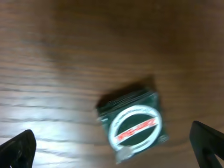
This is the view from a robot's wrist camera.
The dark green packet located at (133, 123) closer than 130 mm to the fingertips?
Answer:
yes
